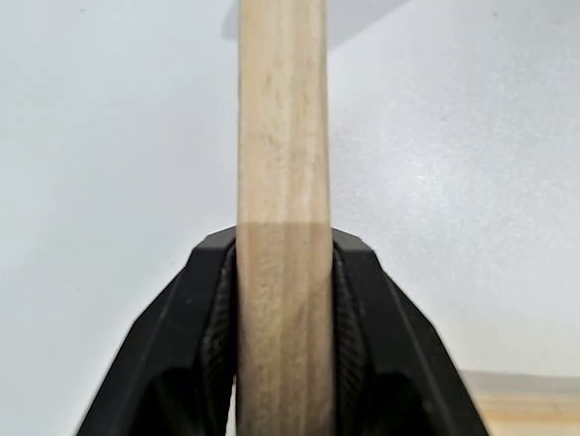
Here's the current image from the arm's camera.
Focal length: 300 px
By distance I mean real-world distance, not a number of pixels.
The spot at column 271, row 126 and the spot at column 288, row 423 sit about 7 cm from each other.
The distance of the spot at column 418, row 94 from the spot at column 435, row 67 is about 1 cm.
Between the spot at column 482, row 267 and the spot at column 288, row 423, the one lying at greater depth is the spot at column 482, row 267.
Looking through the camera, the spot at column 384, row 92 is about 12 cm away.
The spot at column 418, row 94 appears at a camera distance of 12 cm.
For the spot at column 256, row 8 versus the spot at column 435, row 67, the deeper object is the spot at column 435, row 67.
